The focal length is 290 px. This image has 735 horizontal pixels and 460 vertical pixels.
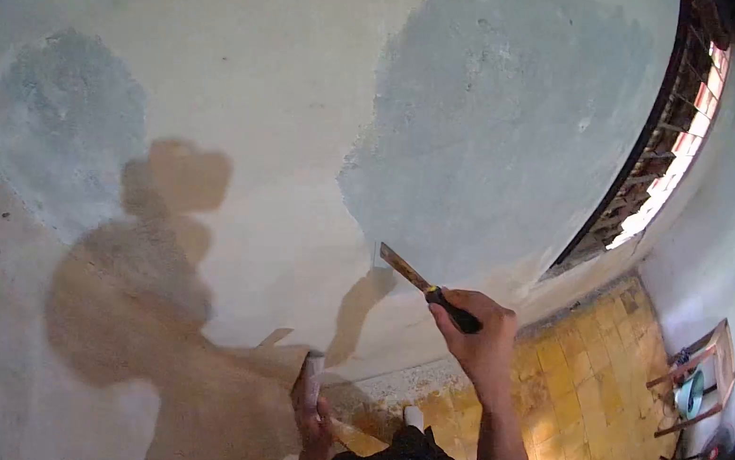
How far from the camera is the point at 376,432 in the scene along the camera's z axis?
1195 millimetres

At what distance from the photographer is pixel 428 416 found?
1262 millimetres

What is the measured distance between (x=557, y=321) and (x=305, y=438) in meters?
1.785

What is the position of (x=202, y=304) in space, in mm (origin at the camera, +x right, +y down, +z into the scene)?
(-281, 127, 429)

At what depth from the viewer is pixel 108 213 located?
217 mm

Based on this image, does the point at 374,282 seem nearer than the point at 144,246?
No

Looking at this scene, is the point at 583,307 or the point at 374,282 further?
the point at 583,307

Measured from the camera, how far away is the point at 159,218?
26.1 centimetres

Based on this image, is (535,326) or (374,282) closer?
(374,282)

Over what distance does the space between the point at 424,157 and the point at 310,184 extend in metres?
0.123

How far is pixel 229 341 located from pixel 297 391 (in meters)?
0.203

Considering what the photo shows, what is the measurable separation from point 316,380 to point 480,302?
0.978 ft

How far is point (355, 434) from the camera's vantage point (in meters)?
1.162

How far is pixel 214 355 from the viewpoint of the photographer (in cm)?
53.3

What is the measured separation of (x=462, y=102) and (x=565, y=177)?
0.945 ft

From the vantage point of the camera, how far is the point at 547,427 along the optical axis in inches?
44.10

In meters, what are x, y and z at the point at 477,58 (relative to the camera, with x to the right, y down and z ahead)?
(0.103, -0.154, 0.216)

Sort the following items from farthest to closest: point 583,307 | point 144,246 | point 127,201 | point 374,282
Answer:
point 583,307 → point 374,282 → point 144,246 → point 127,201

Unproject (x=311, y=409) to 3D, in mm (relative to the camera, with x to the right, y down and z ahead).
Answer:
(-89, 305, 418)

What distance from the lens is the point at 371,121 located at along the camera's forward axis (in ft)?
0.808

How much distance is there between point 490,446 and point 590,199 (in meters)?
0.513

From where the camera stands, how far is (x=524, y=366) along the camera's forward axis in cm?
142.6

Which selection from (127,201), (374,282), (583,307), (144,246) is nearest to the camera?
(127,201)
